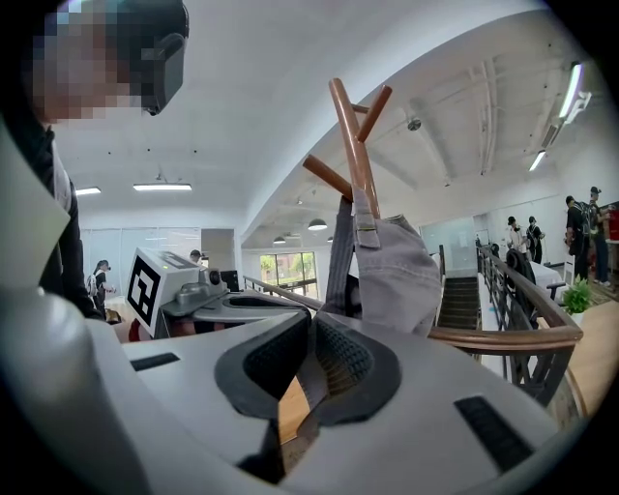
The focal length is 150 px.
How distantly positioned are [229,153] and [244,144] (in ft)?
1.345

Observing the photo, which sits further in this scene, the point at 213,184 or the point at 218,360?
the point at 213,184

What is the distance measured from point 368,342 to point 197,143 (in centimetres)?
359.3

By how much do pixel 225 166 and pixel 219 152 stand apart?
452 mm

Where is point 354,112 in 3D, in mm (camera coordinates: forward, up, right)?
(206, 235, 79)

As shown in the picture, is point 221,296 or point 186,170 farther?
point 186,170

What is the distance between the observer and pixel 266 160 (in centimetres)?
206.4

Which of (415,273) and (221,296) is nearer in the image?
(415,273)

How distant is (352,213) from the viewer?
0.606ft

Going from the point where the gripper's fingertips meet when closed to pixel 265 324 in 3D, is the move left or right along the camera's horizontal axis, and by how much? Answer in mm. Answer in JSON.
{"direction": "left", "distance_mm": 21}

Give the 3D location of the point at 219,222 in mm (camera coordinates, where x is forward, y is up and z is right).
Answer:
(3390, 524, -2342)

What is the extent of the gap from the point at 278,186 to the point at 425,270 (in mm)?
1627

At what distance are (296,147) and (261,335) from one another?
4.850ft

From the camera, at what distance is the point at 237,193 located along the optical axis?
142.49 inches

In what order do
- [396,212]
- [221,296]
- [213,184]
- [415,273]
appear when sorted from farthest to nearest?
[396,212] → [213,184] → [221,296] → [415,273]

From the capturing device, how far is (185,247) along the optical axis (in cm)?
299.1

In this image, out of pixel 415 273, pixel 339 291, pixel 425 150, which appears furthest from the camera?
pixel 425 150

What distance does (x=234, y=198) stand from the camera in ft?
11.762

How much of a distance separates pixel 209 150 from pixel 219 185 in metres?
1.189

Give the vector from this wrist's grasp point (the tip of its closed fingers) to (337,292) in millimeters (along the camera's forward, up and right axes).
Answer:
(90, -16, 44)

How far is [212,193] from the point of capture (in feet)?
10.893

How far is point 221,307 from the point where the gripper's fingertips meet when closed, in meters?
0.083

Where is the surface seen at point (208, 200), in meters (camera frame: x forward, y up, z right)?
(3.274, 1.107, -2.641)

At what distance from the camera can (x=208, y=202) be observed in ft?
10.737

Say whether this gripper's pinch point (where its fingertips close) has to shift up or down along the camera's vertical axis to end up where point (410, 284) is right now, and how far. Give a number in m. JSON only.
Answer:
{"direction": "up", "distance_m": 0.020}

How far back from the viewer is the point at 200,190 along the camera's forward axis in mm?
3166

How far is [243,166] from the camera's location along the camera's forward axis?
9.876 ft
